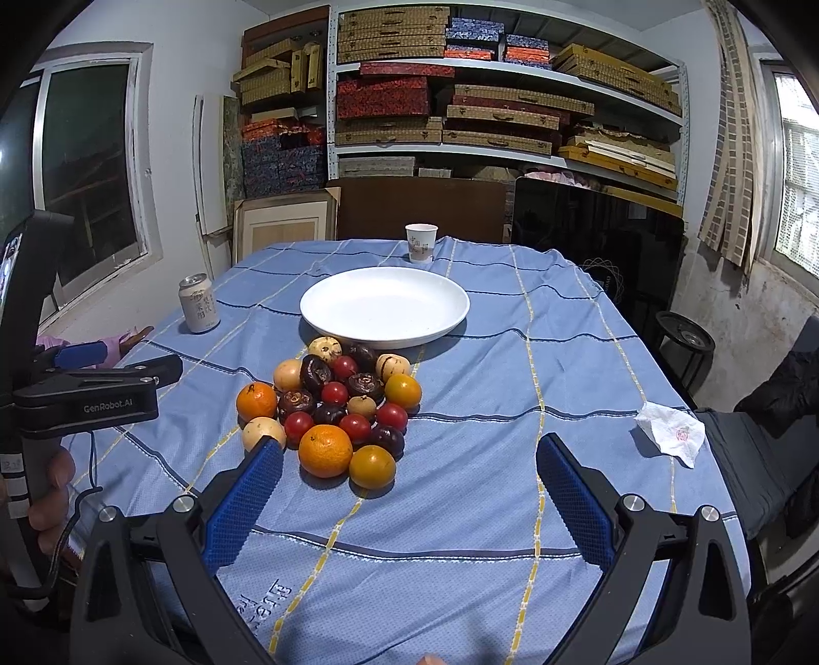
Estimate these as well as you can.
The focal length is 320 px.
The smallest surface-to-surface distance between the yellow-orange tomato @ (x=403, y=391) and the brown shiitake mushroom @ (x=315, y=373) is 68 mm.
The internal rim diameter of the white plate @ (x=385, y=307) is 244 mm.
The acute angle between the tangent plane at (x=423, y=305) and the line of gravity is 86 deg.
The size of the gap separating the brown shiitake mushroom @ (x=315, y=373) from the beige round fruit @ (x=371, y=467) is 103 mm.
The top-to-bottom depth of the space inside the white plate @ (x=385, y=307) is 29 mm.
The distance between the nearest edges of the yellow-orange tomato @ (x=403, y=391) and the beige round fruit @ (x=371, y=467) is 68 mm.
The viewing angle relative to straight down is 59 deg.
